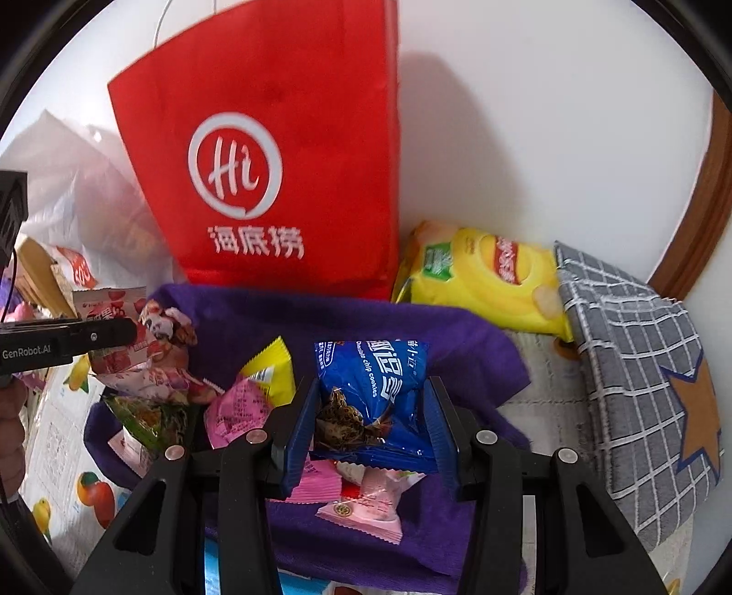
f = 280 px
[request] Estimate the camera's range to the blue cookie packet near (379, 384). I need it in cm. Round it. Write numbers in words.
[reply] Eleven centimetres
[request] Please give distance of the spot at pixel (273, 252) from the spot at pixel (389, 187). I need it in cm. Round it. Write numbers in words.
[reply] Eleven centimetres
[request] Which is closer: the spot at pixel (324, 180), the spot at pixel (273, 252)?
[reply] The spot at pixel (324, 180)
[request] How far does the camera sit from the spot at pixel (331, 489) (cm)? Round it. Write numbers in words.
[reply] Twelve centimetres
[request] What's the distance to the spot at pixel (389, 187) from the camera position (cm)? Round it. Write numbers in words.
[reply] Sixteen centimetres
